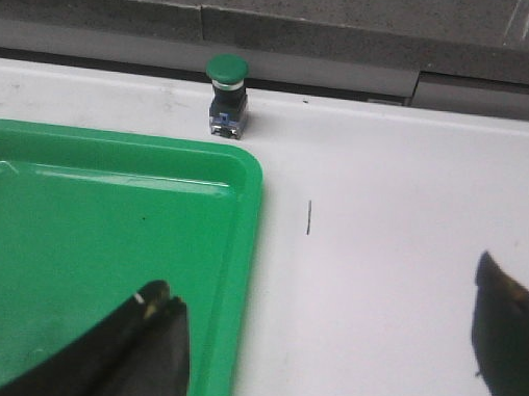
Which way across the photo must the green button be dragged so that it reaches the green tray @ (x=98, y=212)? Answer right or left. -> Left.
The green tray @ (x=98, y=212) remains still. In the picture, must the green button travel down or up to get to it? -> Down.
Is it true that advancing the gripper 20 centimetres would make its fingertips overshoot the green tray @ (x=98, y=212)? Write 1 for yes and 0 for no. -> 0
